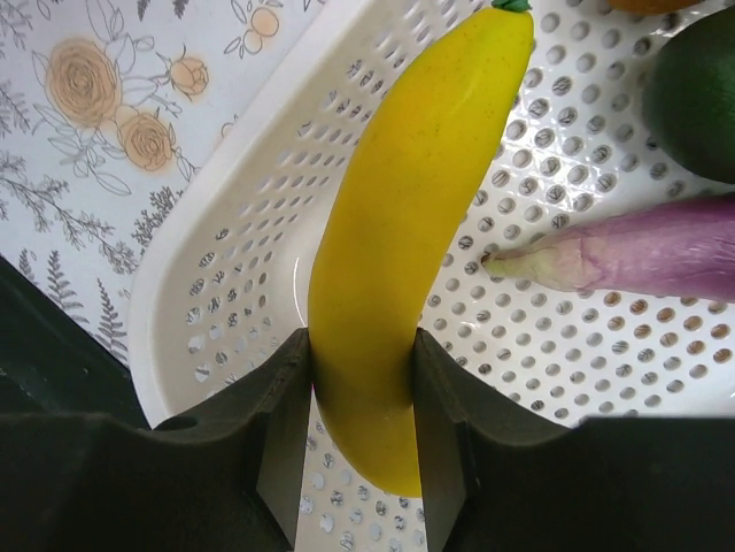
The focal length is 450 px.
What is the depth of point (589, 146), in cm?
18.6
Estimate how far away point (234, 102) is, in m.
0.210
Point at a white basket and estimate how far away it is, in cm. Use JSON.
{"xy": [223, 276], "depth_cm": 17.8}
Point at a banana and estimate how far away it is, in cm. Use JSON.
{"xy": [422, 158], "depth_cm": 10.2}
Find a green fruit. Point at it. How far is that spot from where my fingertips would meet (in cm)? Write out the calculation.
Where the fingertips would meet: at (363, 339), depth: about 14.9 cm
Green fruit: at (690, 83), depth: about 13.3 cm
Ahead = object depth - fingertip depth = 13.3 - 14.9 = -1.6 cm
Right of the fingertips: about 9.8 cm
Down from the fingertips: about -7.8 cm
Straight-line distance = sqrt(ahead^2 + right^2 + down^2) = sqrt((-1.6)^2 + 9.8^2 + (-7.8)^2) = 12.6 cm
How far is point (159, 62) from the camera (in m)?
0.210
